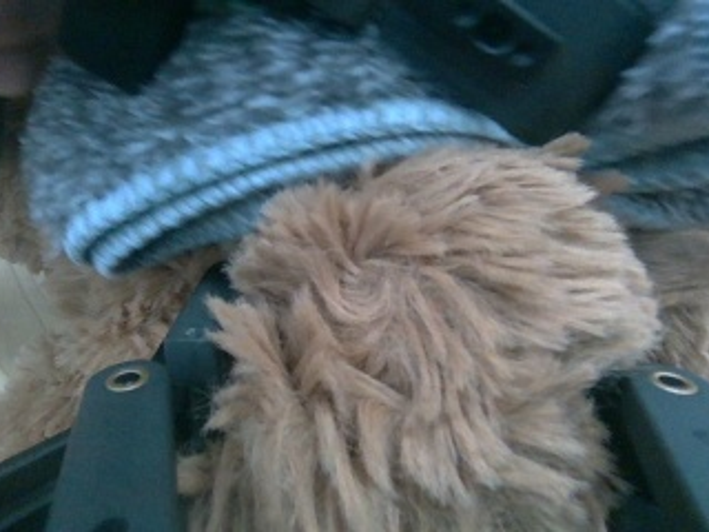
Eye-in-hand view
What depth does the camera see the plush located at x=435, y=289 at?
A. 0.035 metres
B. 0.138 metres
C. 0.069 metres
C
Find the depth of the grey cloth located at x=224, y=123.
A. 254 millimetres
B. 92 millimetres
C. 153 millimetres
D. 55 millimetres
B
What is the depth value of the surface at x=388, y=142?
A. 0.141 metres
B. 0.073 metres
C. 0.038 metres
B
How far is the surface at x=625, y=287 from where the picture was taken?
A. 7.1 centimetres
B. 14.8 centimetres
A
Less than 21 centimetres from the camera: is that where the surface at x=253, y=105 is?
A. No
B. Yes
B
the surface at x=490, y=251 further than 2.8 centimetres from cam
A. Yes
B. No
A
